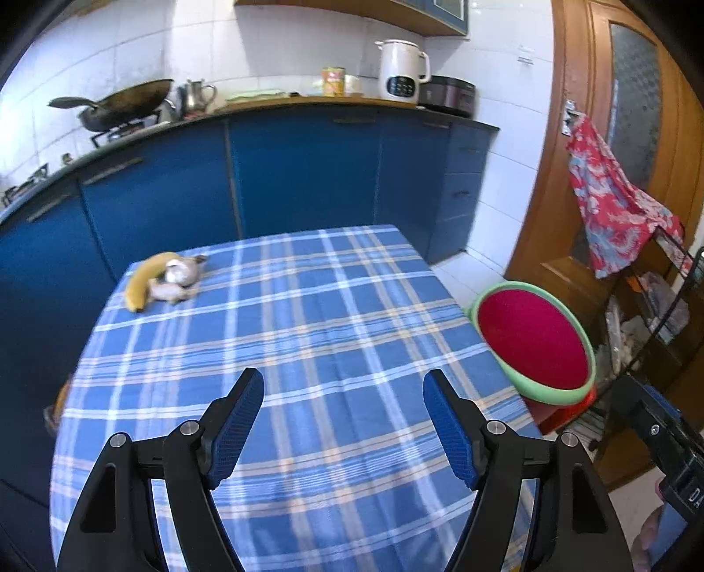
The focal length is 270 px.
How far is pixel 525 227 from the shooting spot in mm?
1116

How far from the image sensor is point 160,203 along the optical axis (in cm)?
50.0

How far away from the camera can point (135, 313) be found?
32.1cm

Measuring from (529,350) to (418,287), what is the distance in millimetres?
307

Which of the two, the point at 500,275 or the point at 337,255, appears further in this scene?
the point at 500,275

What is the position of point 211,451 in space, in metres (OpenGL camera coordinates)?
(-0.039, -0.044, -0.062)

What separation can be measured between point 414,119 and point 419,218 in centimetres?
43.8

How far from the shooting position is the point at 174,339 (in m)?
0.29

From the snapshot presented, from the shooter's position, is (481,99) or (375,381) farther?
(481,99)

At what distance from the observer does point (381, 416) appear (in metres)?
0.23

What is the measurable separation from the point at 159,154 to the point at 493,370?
0.73m

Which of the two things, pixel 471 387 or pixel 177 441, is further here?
pixel 471 387

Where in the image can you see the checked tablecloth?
[307,334]

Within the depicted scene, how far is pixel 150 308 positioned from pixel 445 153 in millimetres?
1124

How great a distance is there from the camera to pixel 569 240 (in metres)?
0.93

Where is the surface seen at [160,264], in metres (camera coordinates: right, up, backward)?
(-0.312, 0.060, -0.377)

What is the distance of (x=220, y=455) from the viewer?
0.07m

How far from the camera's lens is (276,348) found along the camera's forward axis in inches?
11.50

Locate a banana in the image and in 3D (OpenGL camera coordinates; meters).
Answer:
(143,281), at (-0.321, 0.029, -0.343)
